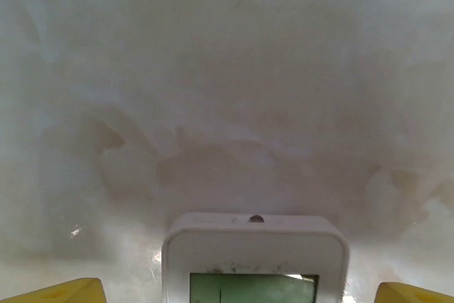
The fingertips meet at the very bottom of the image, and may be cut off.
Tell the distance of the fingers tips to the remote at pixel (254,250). 15 mm
